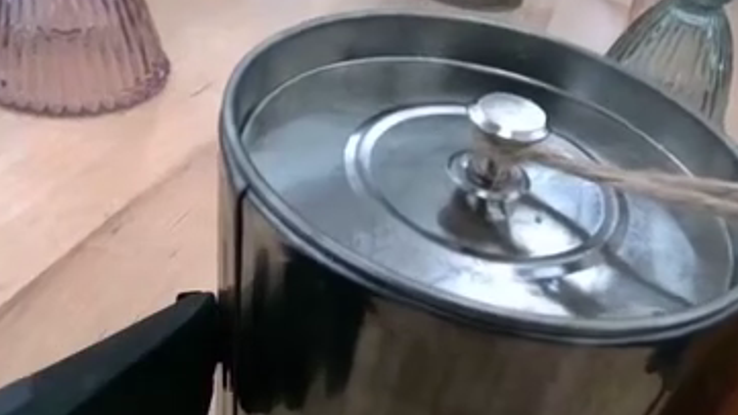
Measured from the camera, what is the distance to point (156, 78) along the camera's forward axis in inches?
10.23

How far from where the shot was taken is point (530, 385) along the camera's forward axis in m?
0.07

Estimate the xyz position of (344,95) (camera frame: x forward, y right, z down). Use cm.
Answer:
(10.0, -0.4, -1.7)

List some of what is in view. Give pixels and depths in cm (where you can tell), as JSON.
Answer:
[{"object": "lid knob", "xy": [505, 125], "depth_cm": 8.7}, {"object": "string", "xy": [642, 189]}]

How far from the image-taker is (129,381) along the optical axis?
3.06 inches

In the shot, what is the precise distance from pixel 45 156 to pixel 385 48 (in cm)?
15.3

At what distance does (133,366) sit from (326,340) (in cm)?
2.5

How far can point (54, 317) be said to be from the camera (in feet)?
0.55

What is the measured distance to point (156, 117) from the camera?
0.808ft

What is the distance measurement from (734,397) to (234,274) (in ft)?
0.20

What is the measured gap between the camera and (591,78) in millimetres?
112

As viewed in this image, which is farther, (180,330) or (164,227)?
(164,227)

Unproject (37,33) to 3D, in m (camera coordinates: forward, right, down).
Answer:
(0.231, -0.112, -0.059)

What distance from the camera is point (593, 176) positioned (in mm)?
90

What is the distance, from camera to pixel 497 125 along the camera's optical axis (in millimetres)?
86

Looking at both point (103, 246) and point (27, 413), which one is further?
point (103, 246)

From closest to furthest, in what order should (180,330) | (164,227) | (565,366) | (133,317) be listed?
1. (565,366)
2. (180,330)
3. (133,317)
4. (164,227)

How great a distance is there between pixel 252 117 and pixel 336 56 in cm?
2.3
